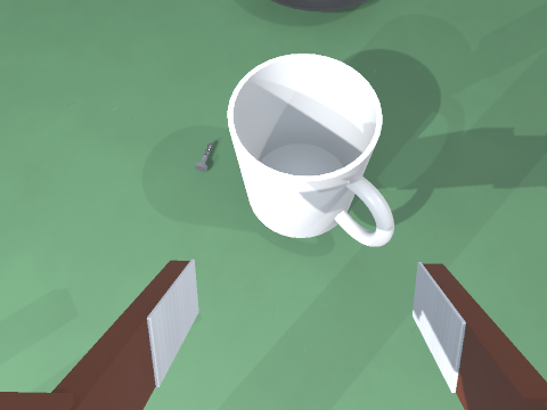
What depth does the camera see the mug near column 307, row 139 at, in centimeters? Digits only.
28.1
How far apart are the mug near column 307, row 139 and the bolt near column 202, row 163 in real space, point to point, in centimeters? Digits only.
8.6
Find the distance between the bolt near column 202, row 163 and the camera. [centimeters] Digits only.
27.8
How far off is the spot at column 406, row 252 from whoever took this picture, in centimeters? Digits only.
25.2
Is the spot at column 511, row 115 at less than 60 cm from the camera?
Yes
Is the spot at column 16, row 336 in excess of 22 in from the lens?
No
